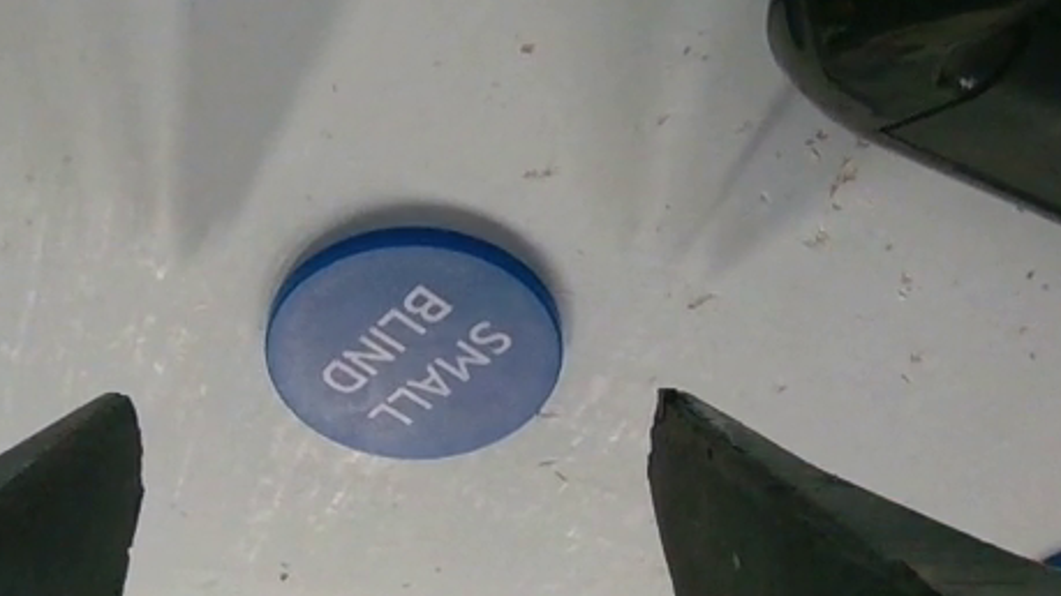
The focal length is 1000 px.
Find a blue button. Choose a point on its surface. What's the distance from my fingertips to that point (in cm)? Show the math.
Where the fingertips would meet: at (393, 407), depth ≈ 14.9 cm
Blue button: at (412, 329), depth ≈ 16.1 cm
Ahead = object depth - fingertip depth = 16.1 - 14.9 = 1.2 cm
Right of the fingertips ≈ 0.3 cm
Down from the fingertips ≈ -1.1 cm
Total distance = √(ahead² + right² + down²) = √(1.2² + 0.3² + (-1.1)²) = 1.7 cm
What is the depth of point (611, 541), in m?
0.20
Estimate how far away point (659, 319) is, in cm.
16.1
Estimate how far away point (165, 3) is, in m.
0.13
